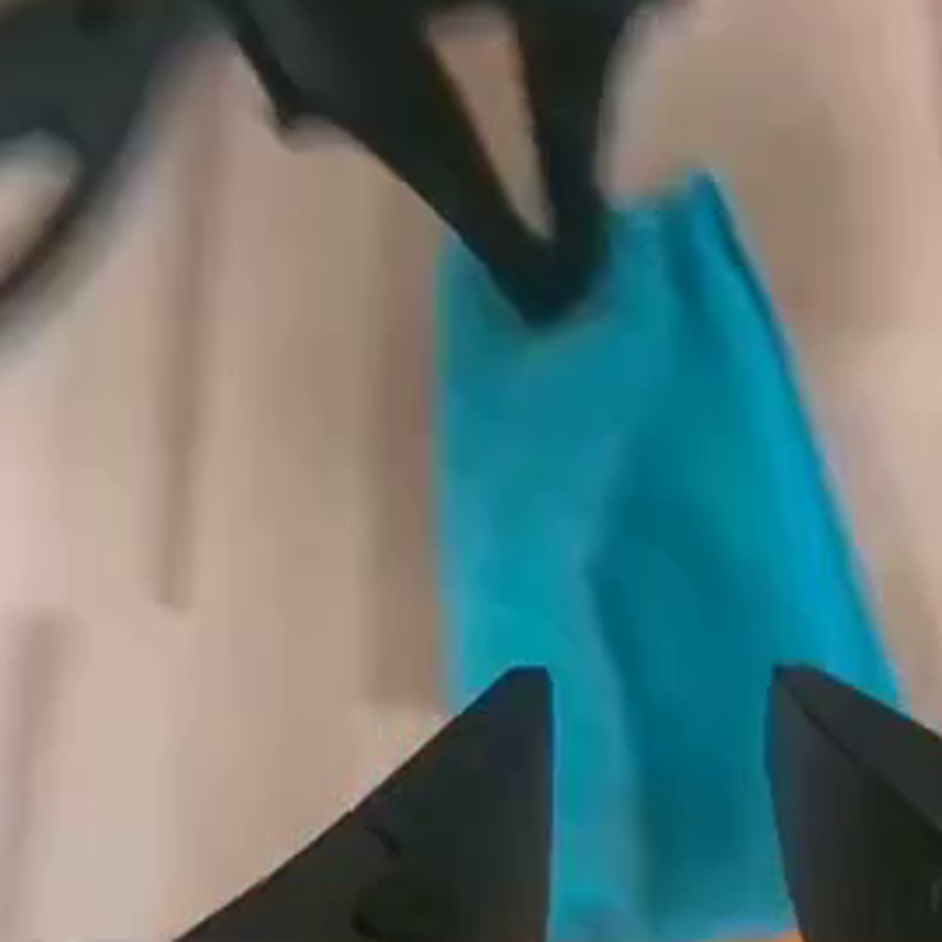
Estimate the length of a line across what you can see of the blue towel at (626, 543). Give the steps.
Real span ~ 13.3 cm
Edge pixels: (555, 328), (756, 937)
Apparent span = sqrt((756 - 555)**2 + (937 - 328)**2) = 641 px
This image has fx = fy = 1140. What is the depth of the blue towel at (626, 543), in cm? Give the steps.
Distance = focal length * real span / apparent span = 1140 * 13.3 / 641 = 23.7 cm
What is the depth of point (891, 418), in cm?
24.1
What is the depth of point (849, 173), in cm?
26.2
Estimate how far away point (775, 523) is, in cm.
23.0
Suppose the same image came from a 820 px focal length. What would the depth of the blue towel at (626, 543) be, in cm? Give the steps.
Distance = focal length * real span / apparent span = 820 * 13.3 / 641 = 17.0 cm
